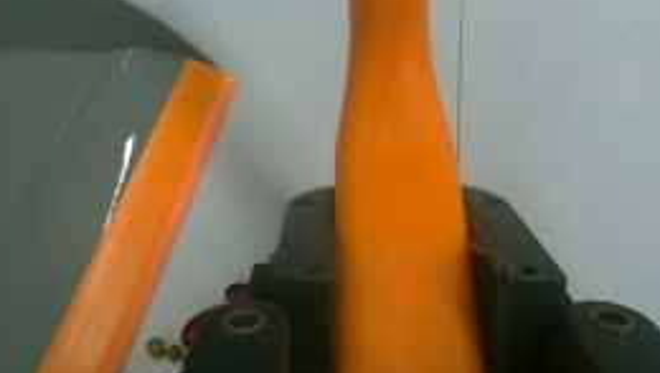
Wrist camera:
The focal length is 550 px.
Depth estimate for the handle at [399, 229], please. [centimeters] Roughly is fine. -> 9 cm
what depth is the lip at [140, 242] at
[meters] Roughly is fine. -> 0.15 m
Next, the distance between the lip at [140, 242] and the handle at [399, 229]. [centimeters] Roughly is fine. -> 9 cm
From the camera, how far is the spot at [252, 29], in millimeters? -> 194 mm
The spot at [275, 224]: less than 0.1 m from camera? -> nope
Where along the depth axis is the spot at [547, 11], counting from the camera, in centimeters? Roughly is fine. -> 21 cm
